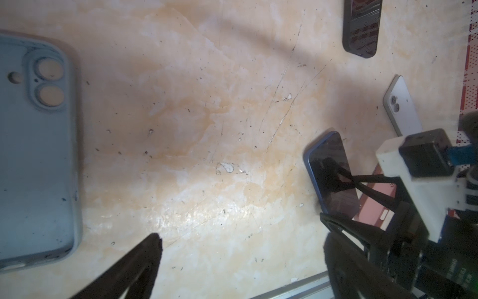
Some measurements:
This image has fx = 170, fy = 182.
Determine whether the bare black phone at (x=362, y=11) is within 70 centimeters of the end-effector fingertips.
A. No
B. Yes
B
